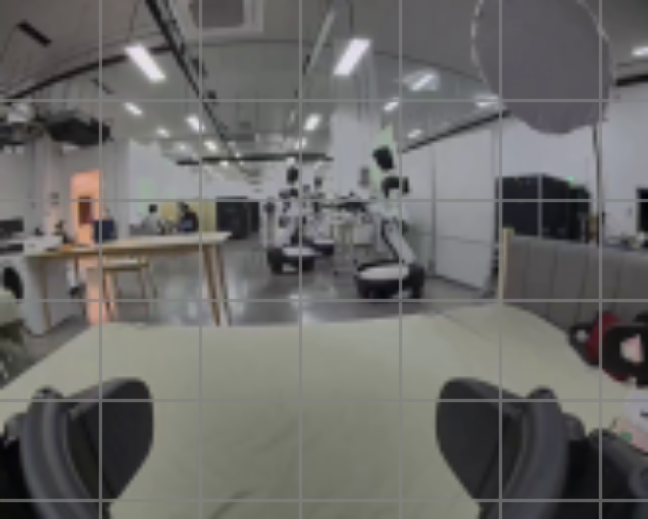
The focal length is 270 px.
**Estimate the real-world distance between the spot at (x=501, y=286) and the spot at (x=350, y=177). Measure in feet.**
16.4ft

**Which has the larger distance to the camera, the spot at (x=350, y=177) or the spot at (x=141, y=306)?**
the spot at (x=350, y=177)

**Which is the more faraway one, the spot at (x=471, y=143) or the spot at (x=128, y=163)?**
the spot at (x=128, y=163)

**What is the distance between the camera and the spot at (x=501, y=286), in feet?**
4.0ft

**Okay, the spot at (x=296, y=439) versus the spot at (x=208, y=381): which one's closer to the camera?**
the spot at (x=296, y=439)

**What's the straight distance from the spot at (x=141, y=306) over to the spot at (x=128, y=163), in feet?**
16.1ft

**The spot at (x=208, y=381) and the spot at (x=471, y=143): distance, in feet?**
10.5ft

